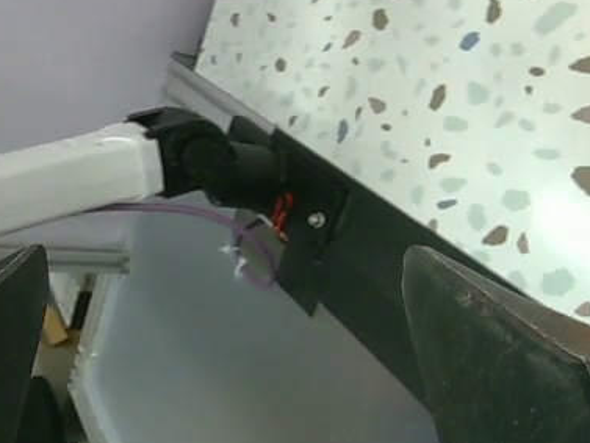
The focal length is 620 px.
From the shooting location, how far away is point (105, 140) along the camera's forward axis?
0.469m

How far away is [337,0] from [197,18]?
28.8 centimetres

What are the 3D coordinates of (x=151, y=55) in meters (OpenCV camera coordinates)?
(-0.188, -0.217, 0.780)

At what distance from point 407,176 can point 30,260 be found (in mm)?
387

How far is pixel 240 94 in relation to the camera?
67.8 cm

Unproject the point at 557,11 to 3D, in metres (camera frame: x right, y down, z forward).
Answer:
(0.165, -0.133, 0.399)

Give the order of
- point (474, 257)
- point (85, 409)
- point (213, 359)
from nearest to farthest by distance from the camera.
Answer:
point (474, 257)
point (213, 359)
point (85, 409)

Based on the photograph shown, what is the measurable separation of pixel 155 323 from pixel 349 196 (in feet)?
1.229

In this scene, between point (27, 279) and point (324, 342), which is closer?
point (27, 279)

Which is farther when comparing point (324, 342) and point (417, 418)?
point (324, 342)

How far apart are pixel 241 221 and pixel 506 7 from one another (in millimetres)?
334

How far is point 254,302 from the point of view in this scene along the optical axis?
624mm

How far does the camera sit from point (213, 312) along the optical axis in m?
0.682

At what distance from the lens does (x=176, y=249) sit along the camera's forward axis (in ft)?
2.489

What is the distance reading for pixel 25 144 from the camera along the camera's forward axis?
2.439ft

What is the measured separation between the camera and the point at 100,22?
723 millimetres

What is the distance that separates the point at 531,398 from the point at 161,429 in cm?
73.0

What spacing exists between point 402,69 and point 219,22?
309 mm

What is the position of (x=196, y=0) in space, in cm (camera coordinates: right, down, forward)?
(-12.8, -28.6, 77.5)

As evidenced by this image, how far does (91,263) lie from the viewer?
2.739 feet

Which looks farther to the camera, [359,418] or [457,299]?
[359,418]

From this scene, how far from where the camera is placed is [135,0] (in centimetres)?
73.2

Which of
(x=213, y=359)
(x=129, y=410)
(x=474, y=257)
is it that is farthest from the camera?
(x=129, y=410)
